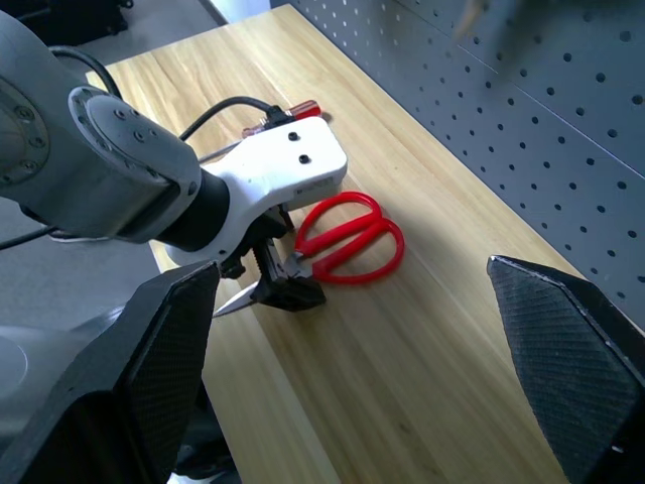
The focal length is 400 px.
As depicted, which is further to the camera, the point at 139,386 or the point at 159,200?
the point at 159,200

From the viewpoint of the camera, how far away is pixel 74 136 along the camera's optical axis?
154mm

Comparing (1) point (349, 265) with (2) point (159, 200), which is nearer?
(2) point (159, 200)

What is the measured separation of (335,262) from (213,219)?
13.0 cm

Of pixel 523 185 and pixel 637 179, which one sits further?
pixel 523 185

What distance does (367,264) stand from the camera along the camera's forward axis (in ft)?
1.06

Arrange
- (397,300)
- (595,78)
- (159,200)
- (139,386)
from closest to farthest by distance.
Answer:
(139,386), (159,200), (595,78), (397,300)

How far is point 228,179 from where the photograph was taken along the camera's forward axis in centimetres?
23.1

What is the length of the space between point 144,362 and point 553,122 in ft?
1.06

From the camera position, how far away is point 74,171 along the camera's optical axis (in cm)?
16.2

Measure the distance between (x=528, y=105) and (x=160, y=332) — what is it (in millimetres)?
329

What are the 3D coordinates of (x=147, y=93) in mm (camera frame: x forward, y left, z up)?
(482, 207, 180)

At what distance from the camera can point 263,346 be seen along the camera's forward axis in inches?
11.69

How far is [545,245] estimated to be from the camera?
31.2 centimetres

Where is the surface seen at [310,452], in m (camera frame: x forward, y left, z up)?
(0.256, 0.004, -0.139)

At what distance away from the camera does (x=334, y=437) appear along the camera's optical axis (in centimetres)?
25.9

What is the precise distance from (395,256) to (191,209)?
0.17 m

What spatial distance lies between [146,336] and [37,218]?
149mm

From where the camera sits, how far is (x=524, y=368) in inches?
3.43

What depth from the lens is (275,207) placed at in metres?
0.27

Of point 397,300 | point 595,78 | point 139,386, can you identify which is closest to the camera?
point 139,386

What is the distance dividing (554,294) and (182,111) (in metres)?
0.46

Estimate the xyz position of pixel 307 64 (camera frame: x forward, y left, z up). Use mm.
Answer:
(477, 11, 213)
